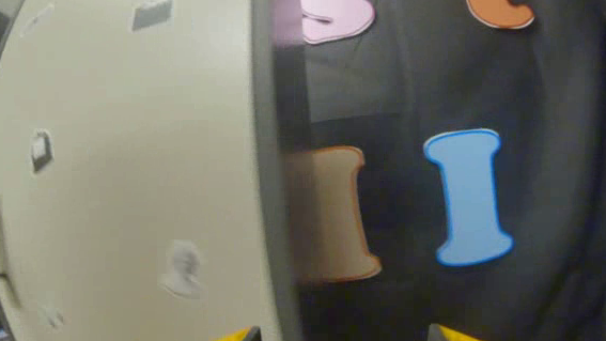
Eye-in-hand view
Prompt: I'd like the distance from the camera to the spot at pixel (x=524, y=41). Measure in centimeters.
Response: Roughly 62.5 cm

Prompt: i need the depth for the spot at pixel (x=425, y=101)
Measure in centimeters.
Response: Roughly 68.9 cm

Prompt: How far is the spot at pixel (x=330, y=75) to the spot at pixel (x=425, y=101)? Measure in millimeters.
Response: Roughly 219 mm

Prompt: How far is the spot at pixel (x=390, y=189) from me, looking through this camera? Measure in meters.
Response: Roughly 0.703 m

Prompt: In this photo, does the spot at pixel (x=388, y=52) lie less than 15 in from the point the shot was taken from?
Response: No

